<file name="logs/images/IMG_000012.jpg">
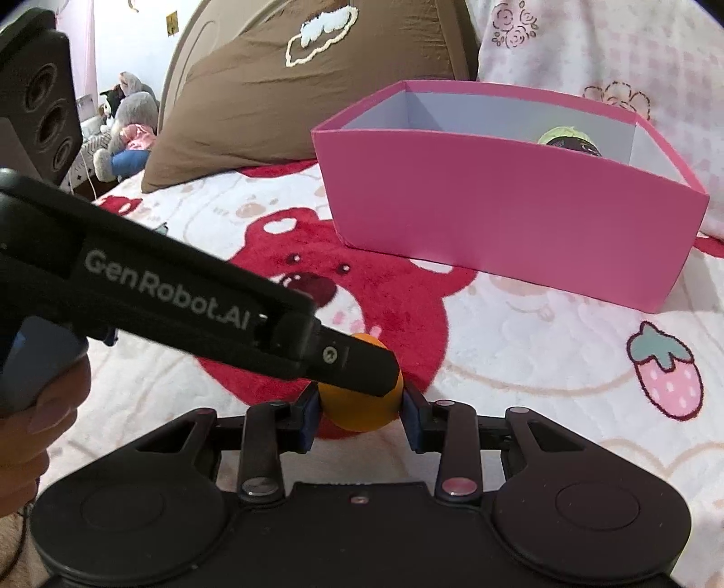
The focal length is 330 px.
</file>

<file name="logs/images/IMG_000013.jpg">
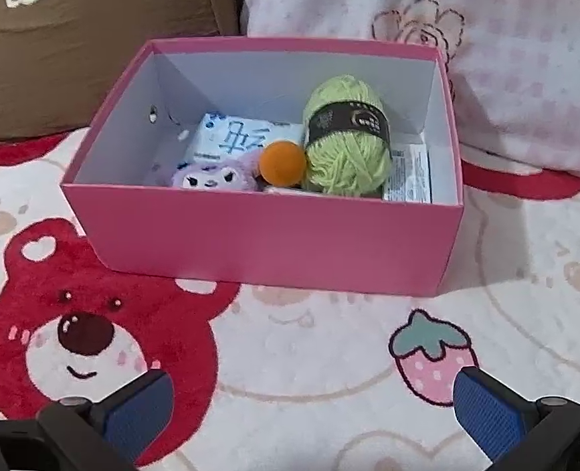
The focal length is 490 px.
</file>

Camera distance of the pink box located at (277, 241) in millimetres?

368 mm.

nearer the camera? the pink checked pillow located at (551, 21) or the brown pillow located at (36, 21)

The pink checked pillow.

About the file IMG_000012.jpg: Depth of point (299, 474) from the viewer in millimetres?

160 mm.

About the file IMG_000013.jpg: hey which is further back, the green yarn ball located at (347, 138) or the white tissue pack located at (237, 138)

The white tissue pack.

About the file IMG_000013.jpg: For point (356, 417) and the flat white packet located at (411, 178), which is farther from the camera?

The flat white packet located at (411, 178).

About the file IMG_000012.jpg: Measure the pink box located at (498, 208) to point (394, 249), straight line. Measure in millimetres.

91 mm.

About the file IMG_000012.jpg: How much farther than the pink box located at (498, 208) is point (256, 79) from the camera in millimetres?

292 mm.

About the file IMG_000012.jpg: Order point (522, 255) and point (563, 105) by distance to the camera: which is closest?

Point (522, 255).

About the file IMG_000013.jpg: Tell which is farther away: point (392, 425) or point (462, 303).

Point (462, 303).

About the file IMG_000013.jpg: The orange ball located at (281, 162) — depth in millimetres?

441 mm.

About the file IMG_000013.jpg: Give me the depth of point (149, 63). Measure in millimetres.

494 mm.

